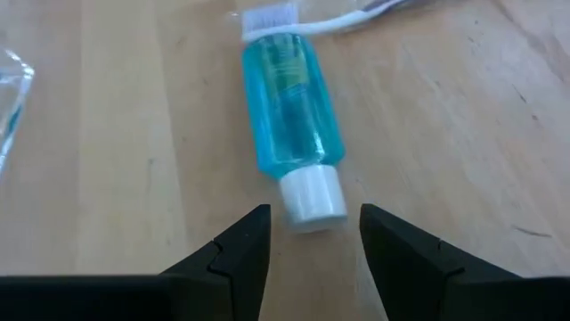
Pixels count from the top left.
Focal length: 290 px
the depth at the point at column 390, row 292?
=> approximately 81 mm
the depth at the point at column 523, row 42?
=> approximately 148 mm
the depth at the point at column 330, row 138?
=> approximately 112 mm
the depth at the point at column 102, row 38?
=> approximately 169 mm
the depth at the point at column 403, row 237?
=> approximately 76 mm
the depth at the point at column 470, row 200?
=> approximately 118 mm
